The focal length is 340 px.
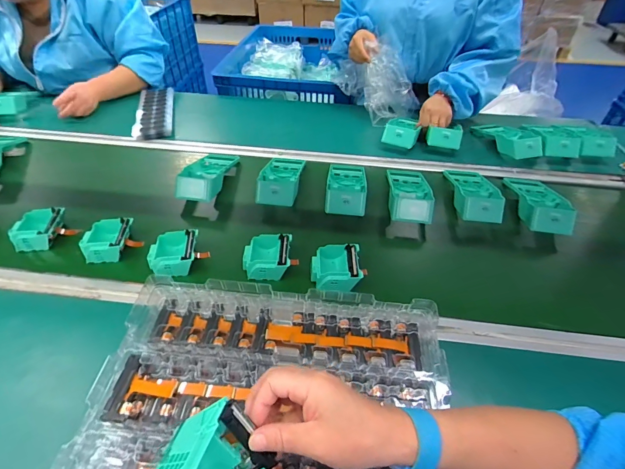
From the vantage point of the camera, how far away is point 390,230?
69.5 centimetres

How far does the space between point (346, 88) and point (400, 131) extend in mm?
300

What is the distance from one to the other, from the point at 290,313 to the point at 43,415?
31.9cm

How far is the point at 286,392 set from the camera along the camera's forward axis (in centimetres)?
27.7

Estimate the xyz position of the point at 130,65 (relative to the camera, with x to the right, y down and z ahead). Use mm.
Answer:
(-593, -549, 1097)

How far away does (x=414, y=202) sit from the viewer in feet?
2.192

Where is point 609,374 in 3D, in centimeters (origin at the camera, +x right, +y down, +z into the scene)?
(41.4, 19.6, 47.0)

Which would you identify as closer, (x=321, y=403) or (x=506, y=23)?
(x=321, y=403)

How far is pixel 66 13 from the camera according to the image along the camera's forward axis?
3.376 ft

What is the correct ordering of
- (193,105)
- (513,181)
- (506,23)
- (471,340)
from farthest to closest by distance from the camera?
1. (193,105)
2. (506,23)
3. (513,181)
4. (471,340)

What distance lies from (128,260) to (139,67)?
2.654 feet

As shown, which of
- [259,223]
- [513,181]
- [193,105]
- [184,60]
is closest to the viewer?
[259,223]

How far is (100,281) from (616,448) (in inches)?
26.79

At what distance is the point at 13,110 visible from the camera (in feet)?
3.162

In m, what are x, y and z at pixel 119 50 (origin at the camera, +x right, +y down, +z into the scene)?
(-0.618, -0.589, 1.078)

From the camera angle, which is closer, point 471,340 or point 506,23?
point 471,340

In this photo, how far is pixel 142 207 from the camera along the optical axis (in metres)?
0.737

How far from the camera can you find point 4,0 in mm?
1022

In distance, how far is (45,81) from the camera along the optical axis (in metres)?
1.060

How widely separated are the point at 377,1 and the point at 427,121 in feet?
1.329

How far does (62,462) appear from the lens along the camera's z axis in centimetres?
31.5

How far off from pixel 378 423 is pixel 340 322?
183 millimetres

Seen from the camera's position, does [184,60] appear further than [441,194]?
Yes
